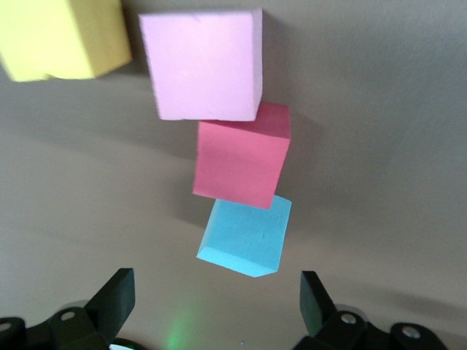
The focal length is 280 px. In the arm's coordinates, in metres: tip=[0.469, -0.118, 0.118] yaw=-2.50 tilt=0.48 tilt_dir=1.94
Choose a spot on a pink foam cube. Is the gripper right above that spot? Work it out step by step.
Pink foam cube: pixel (203, 65)
Where the gripper would land: (235, 206)
Offset right in the picture ≈ -0.014 m
Offset up in the picture ≈ 0.109 m
Picture right, in the arm's axes = (cos(yaw), sin(yaw)) = (cos(-2.50), sin(-2.50)) = (-0.801, -0.598)
Picture up, in the arm's axes = (-sin(yaw), cos(yaw)) = (0.598, -0.801)
Move = offset right × picture right + offset up × picture up = -0.014 × (-0.801, -0.598) + 0.109 × (0.598, -0.801) = (0.076, -0.079) m
Target = tip + move = (0.469, -0.118) + (0.076, -0.079) = (0.545, -0.197) m
Distance to move = √(0.076² + (-0.079)²) = 0.110 m
Lined up (within 0.02 m)? 0.110 ≥ 0.02, so no
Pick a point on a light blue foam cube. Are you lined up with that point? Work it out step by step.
Light blue foam cube: pixel (245, 236)
Where the gripper would land: (235, 206)
Offset right in the picture ≈ 0.009 m
Offset up in the picture ≈ -0.017 m
Picture right, in the arm's axes = (cos(yaw), sin(yaw)) = (cos(-2.50), sin(-2.50)) = (-0.801, -0.598)
Picture up, in the arm's axes = (-sin(yaw), cos(yaw)) = (0.598, -0.801)
Move = offset right × picture right + offset up × picture up = 0.009 × (-0.801, -0.598) + (-0.017) × (0.598, -0.801) = (-0.017, 0.008) m
Target = tip + move = (0.469, -0.118) + (-0.017, 0.008) = (0.452, -0.110) m
Distance to move = √((-0.017)² + 0.008²) = 0.019 m
Lined up (within 0.02 m)? 0.019 < 0.02, so yes
